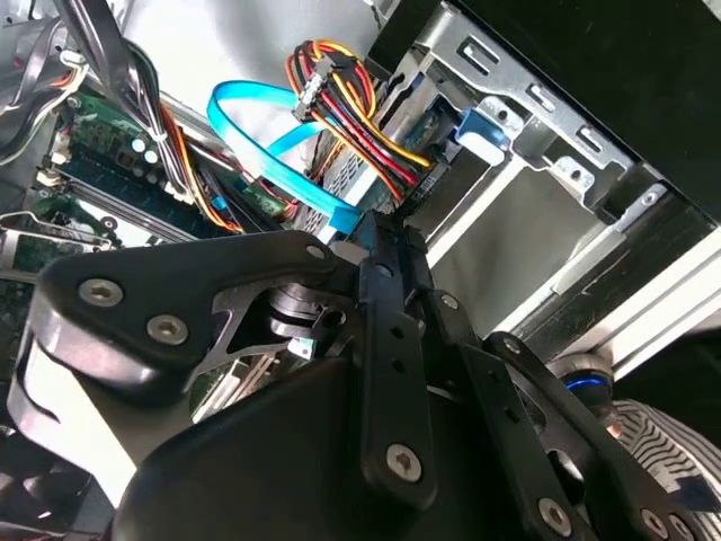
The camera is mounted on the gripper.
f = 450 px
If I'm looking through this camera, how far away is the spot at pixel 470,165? about 0.158 m
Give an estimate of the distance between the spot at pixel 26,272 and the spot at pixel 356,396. about 0.342 m
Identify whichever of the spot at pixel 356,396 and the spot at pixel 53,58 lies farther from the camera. the spot at pixel 53,58
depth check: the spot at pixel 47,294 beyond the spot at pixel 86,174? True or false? false
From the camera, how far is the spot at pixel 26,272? about 0.319 m
